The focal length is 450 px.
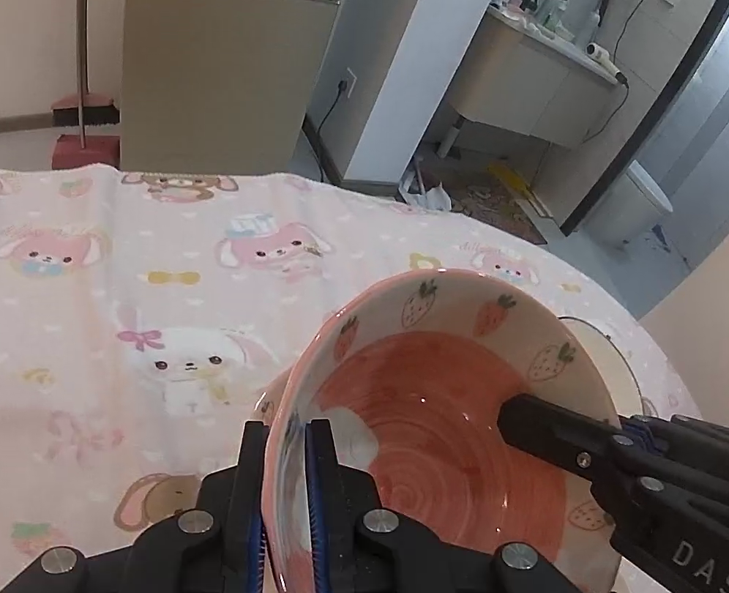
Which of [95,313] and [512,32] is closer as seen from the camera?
[95,313]

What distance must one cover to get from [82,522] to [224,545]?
0.542 ft

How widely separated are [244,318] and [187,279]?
4.9cm

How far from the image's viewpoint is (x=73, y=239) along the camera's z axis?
0.268m

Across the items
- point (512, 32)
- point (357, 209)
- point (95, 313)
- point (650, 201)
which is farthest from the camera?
point (650, 201)

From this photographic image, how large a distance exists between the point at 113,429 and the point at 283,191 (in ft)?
0.795

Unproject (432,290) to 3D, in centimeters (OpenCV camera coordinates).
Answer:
(2.0, -0.2, 13.1)

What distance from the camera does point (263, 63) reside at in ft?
3.338

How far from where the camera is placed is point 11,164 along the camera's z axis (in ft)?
3.664

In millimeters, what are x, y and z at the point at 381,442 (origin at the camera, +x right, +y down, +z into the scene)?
(7, 53, 158)

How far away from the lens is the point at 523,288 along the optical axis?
1.408 feet

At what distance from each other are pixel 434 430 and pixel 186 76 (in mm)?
1100

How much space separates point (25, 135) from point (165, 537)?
1751 millimetres

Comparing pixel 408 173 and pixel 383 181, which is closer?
pixel 383 181

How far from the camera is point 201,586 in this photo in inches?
2.42

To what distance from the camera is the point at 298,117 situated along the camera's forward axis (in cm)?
121.0

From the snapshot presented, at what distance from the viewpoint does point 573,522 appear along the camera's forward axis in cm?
13.1

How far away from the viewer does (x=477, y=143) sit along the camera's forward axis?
2213 millimetres

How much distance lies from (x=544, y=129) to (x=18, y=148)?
2.015 meters

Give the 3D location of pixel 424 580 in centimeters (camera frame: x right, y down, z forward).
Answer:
(1.2, 4.5, 6.2)

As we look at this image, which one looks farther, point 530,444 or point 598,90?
point 598,90

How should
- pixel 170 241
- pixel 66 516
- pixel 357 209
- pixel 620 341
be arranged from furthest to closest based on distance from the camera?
pixel 620 341 → pixel 357 209 → pixel 170 241 → pixel 66 516

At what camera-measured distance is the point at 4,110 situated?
111.4 centimetres
